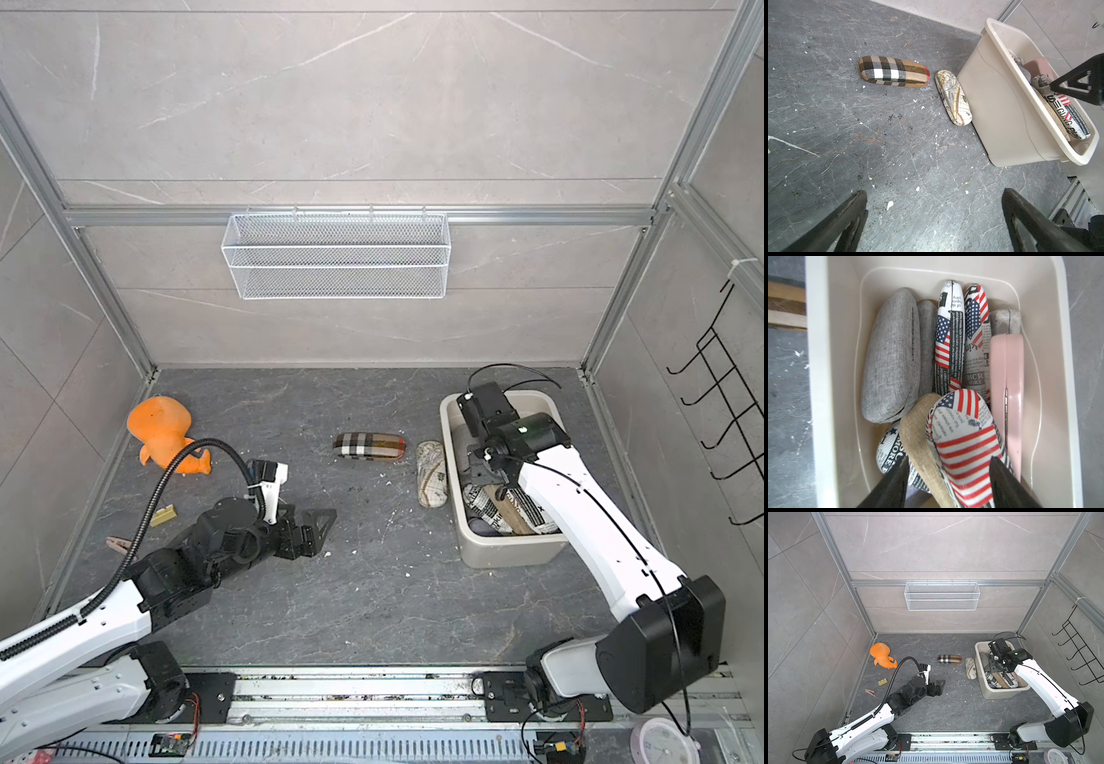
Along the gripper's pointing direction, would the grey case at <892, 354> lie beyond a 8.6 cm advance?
no
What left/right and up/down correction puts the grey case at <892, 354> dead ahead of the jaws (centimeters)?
5.1 cm to the left; 5.4 cm up
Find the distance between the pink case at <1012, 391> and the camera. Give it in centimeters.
12.9 cm
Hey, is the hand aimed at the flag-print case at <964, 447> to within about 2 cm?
yes
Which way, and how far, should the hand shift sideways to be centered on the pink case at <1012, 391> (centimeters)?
5.5 cm to the right
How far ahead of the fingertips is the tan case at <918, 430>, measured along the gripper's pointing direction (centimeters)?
2.9 cm
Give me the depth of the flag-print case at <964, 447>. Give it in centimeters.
10.5 cm
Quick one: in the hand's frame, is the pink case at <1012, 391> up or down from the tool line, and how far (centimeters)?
2.3 cm up
